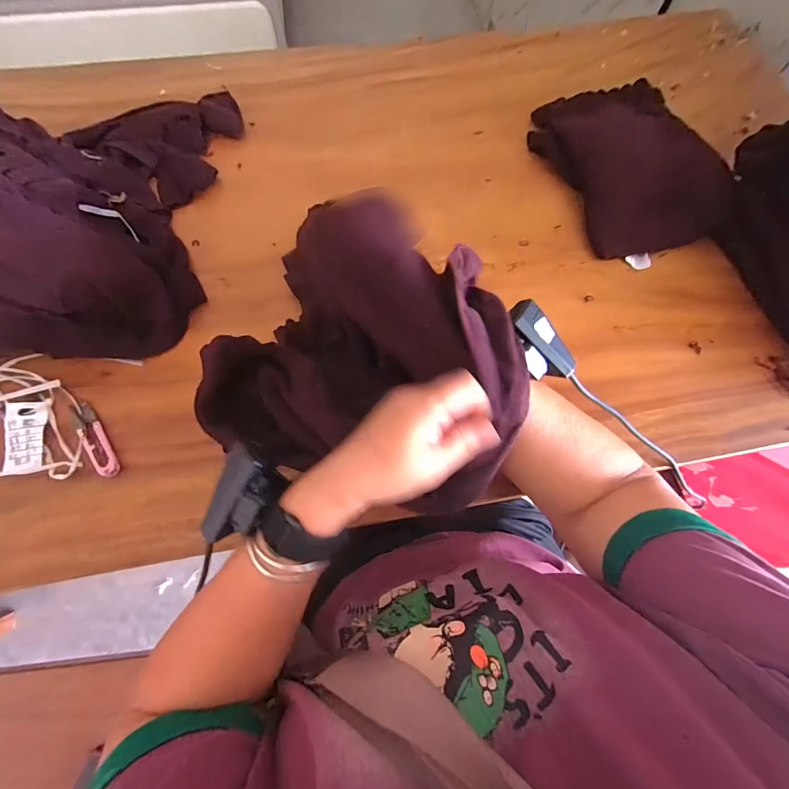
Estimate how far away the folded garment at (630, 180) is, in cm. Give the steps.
Endpoints: (589, 91), (685, 245)
Actual size ≈ 24.3 cm
Apparent size = √((685 - 589)² + (245 - 91)²) = 181 px
Focal length ≈ 370 px
Distance = focal length · actual size / apparent size = 370 · 24.3 / 181 = 49.7 cm
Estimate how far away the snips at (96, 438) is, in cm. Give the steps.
Endpoints: (75, 399), (112, 478)
Actual size ≈ 9.1 cm
Apparent size = √((112 - 75)² + (478 - 399)²) = 87 px
Distance = focal length · actual size / apparent size = 370 · 9.1 / 87 = 38.7 cm
